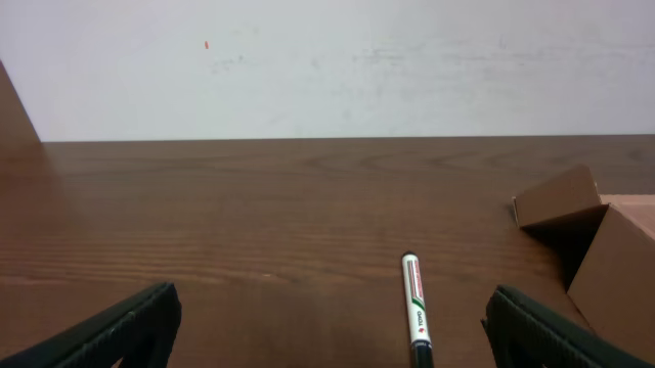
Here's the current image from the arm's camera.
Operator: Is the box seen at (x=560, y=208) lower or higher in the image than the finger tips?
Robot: higher
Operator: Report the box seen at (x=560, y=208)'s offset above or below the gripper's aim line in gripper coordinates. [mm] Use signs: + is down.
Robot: +83
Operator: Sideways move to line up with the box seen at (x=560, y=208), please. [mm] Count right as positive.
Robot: +216
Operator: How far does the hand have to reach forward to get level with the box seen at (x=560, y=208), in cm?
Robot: 19.7
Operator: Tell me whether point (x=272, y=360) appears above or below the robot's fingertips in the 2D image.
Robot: below
